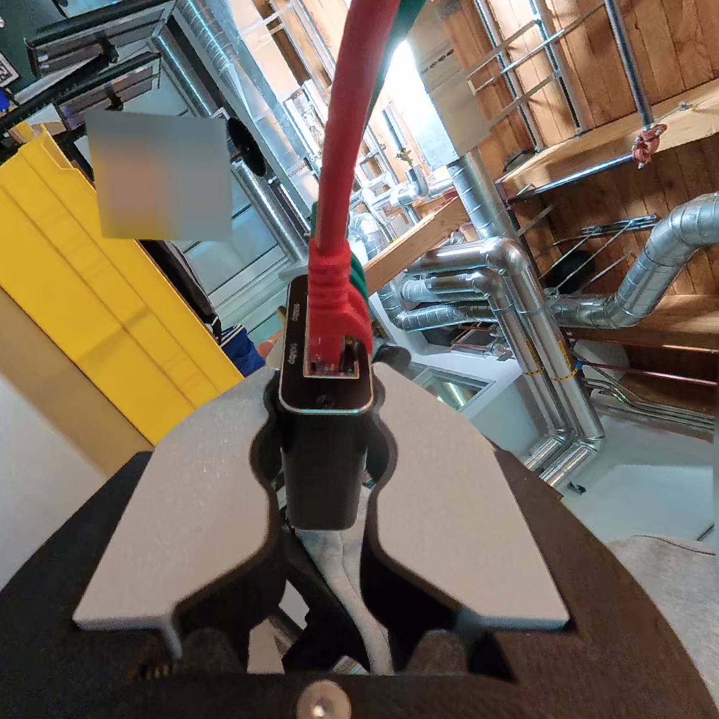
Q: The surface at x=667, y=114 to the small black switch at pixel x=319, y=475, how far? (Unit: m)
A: 2.83
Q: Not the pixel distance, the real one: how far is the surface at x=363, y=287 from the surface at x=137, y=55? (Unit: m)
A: 1.52
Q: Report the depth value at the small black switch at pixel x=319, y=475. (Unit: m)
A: 0.11
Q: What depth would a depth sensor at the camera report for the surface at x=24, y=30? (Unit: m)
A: 4.68
